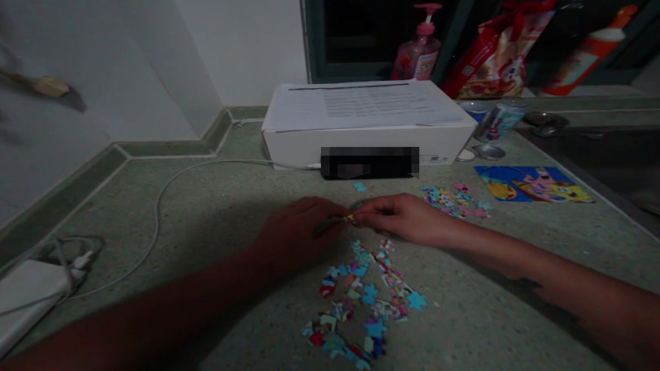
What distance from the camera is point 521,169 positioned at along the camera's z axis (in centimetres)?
46.2

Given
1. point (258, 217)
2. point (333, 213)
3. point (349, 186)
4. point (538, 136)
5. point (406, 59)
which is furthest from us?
point (538, 136)

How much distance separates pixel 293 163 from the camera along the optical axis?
43.0cm

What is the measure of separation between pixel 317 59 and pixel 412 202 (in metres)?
0.54

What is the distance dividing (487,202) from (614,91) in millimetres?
677

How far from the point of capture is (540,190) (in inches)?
16.86

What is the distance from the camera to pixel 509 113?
453 millimetres

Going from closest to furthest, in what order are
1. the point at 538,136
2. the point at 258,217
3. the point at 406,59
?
the point at 258,217, the point at 406,59, the point at 538,136

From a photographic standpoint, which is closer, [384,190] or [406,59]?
[384,190]

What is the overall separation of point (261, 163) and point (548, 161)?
0.56 metres

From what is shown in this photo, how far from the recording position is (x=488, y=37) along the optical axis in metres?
0.46

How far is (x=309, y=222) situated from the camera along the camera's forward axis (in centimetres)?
30.9

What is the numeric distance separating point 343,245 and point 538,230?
0.924 ft

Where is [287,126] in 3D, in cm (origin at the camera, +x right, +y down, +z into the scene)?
(-6.8, -12.5, 37.5)

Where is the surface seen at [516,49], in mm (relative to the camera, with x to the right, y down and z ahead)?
(380, -361, 444)

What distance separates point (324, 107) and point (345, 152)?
0.377 ft

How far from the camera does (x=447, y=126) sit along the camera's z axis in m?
0.38

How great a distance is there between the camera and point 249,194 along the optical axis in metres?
0.43

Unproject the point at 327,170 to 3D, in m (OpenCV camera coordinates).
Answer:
(-0.005, -0.036, 0.428)

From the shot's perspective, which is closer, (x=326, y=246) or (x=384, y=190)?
(x=326, y=246)

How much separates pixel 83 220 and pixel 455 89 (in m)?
0.83

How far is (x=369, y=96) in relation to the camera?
1.450 feet
